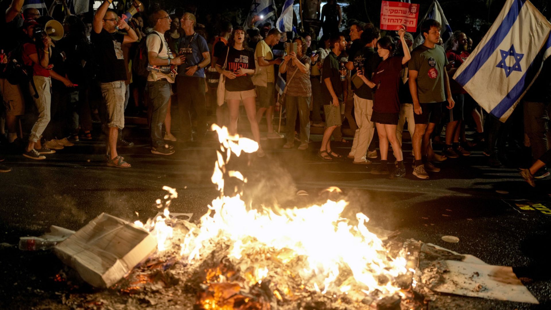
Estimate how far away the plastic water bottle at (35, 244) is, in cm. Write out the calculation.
Endpoints: (18, 243), (57, 243)
True size ≈ 35.8 cm
Apparent size = 57 − 18 = 39 px
Focal length ≈ 470 px
Distance = focal length × true size ÷ apparent size = 470 × 35.8 ÷ 39 = 431.4 cm
